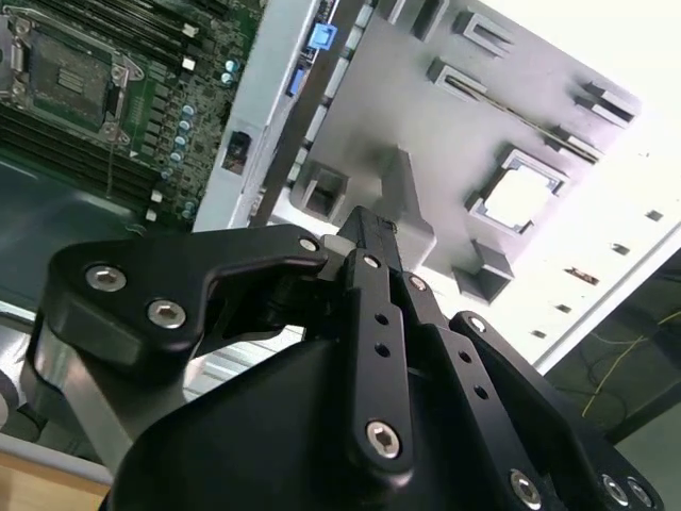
| the cpu seen at (522,197) / the spot at pixel (276,430) distance | 0.337 m. |
| the spot at pixel (190,265) / the spot at pixel (127,327) distance | 0.022 m. |
| the spot at pixel (167,15) / the spot at pixel (578,45) distance | 0.299 m. |
| the spot at pixel (576,475) / the spot at pixel (187,33) distance | 0.317 m. |
